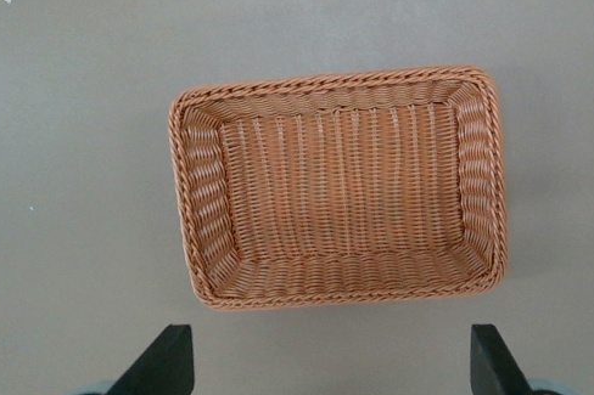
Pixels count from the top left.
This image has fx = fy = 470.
Question: is the brown basket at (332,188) left of the jaws
Reply YES or NO.
Answer: YES

Question: With 60 centimeters more along my pointing direction, would I still be short of the brown basket? Reply YES or NO.
Answer: NO

